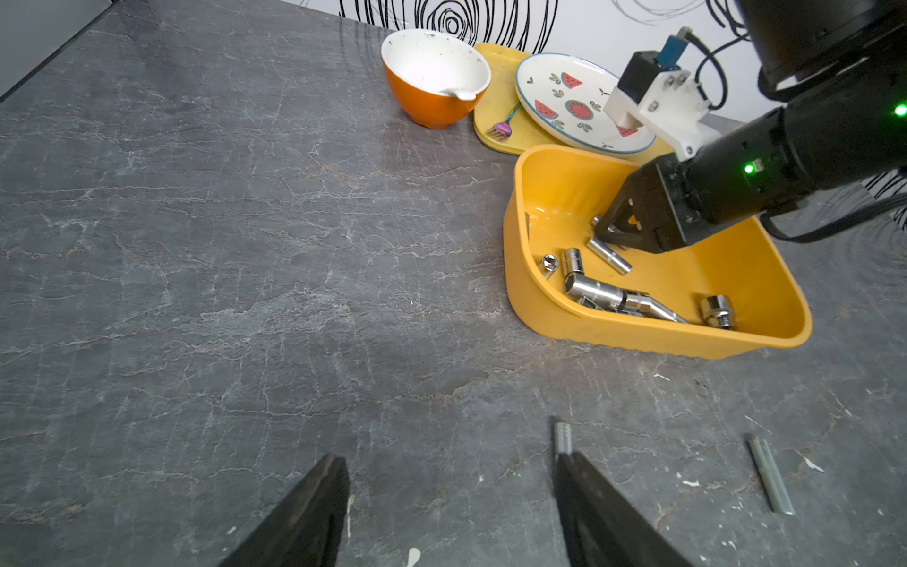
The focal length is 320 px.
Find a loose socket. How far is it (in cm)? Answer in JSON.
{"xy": [562, 437], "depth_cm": 21.9}
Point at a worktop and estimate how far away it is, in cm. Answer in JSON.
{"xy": [245, 245], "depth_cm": 24.9}
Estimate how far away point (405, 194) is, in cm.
31.1
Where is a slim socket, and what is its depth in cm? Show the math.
Location: (608, 255)
Edges: (589, 239), (629, 272)
Span in the image = √((629 - 589)² + (272 - 239)²) = 52 px
Physical span ≈ 4.9 cm
Depth = focal length · physical span / span in the image = 320 · 4.9 / 52 = 30.2 cm
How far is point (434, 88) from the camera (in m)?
0.385
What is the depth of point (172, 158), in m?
0.274
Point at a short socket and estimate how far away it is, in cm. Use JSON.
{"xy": [717, 311], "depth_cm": 29.4}
